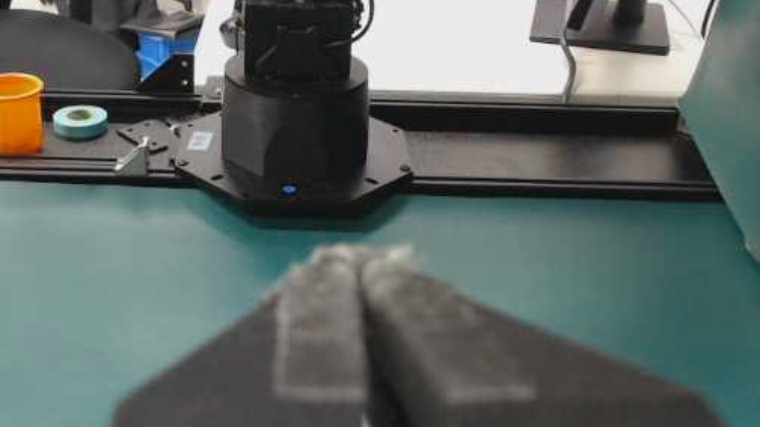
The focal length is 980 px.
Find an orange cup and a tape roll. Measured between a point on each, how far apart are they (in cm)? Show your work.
Orange cup: at (8, 109), depth ≈ 82.5 cm
Tape roll: at (77, 121), depth ≈ 89.9 cm
Offset across the image ≈ 4.4 cm
Depth offset = 89.9 - 82.5 = 7.4 cm
Distance = sqrt(offset across the image^2 + depth offset^2) = sqrt(4.4^2 + 7.4^2) = 8.6 cm
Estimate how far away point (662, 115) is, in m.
0.924
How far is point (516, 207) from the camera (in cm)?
79.0
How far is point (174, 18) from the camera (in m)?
3.008
